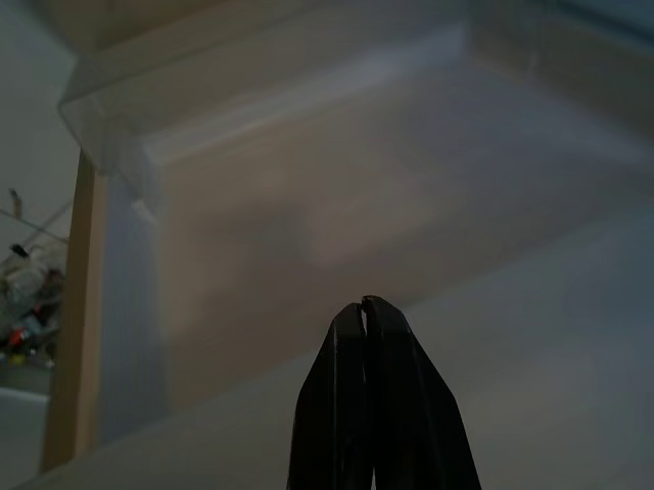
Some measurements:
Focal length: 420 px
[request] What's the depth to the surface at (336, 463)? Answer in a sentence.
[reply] The surface at (336, 463) has a depth from the camera of 2.4 in.
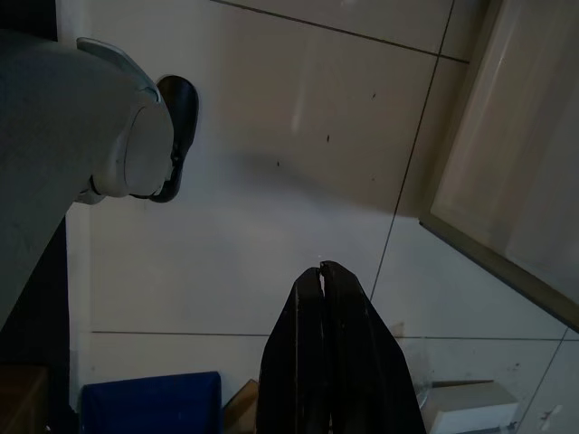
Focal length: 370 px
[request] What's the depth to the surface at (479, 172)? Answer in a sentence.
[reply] The surface at (479, 172) has a depth from the camera of 20.7 in.
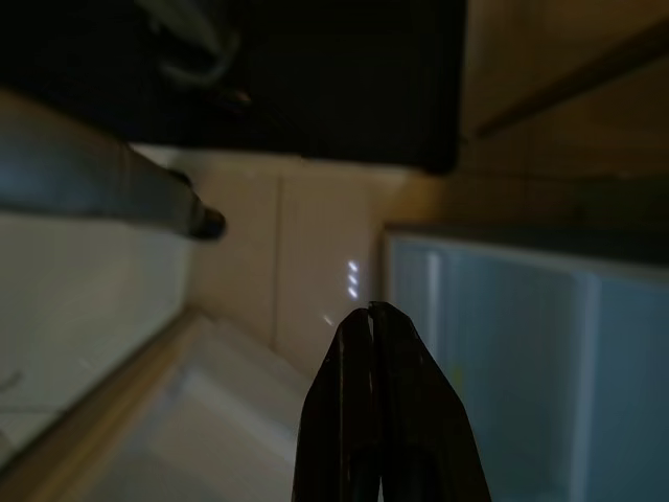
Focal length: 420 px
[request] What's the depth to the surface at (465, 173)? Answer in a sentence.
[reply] The surface at (465, 173) has a depth from the camera of 37.3 in.
